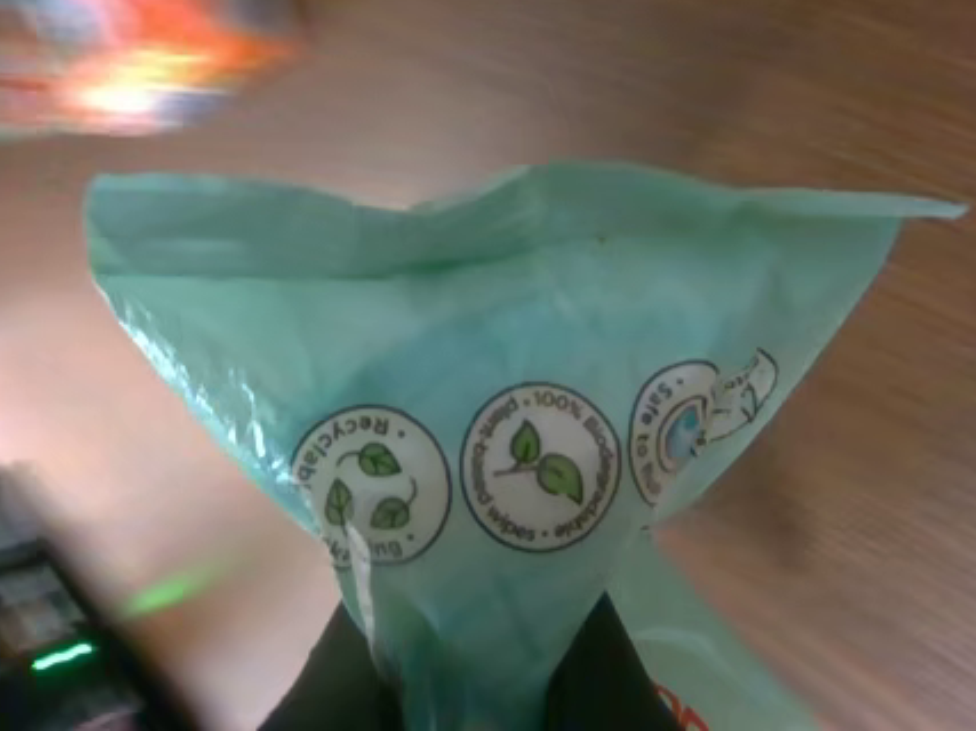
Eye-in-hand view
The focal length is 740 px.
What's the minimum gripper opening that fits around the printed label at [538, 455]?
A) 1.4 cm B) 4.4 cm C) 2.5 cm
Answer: A
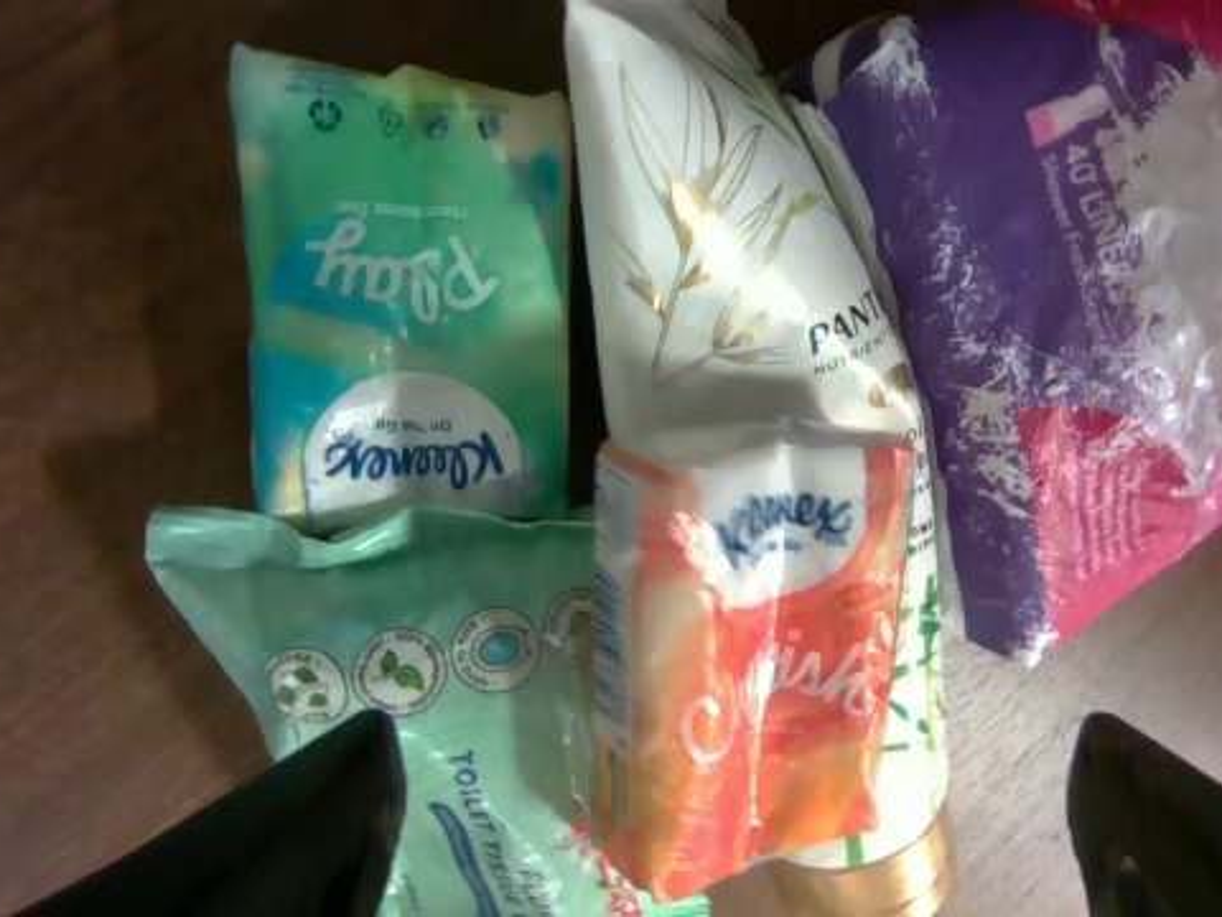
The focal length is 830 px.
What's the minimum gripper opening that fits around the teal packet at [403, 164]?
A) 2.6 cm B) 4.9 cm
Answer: B
